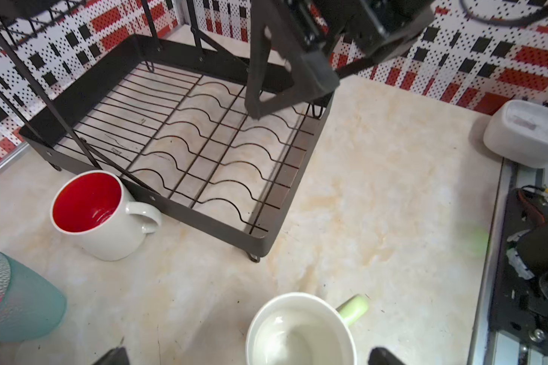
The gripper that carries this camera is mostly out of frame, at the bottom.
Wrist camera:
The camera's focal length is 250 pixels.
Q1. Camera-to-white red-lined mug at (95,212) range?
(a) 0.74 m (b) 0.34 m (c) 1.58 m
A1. b

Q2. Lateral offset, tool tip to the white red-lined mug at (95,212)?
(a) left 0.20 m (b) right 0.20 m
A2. a

